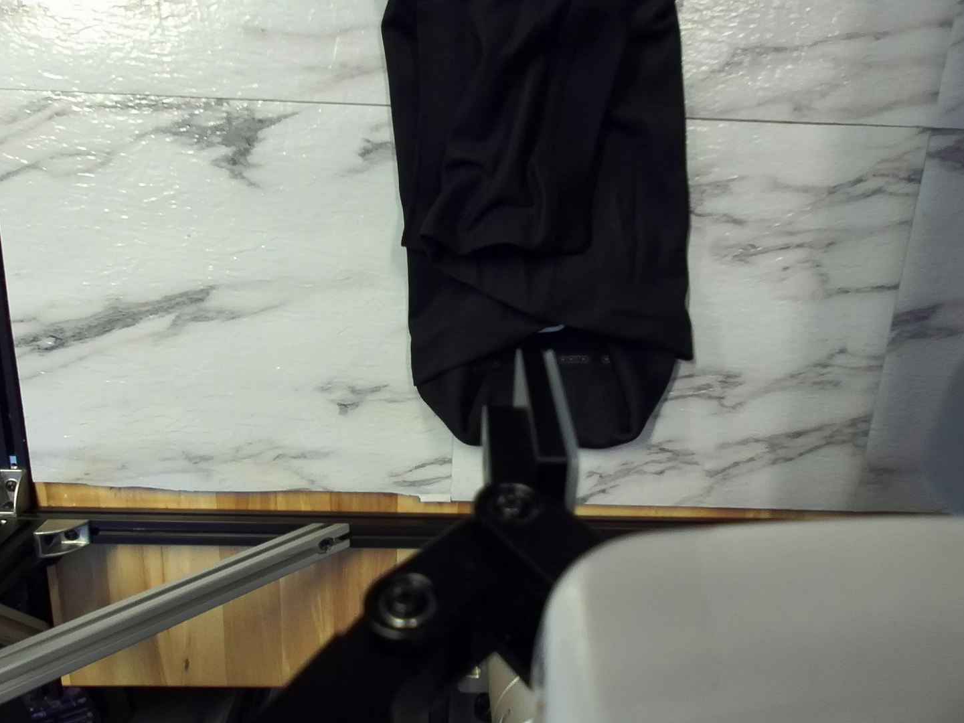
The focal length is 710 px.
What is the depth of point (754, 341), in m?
0.501
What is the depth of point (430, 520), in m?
0.530
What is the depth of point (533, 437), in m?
0.118
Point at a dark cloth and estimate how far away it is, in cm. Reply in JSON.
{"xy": [535, 81], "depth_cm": 41.4}
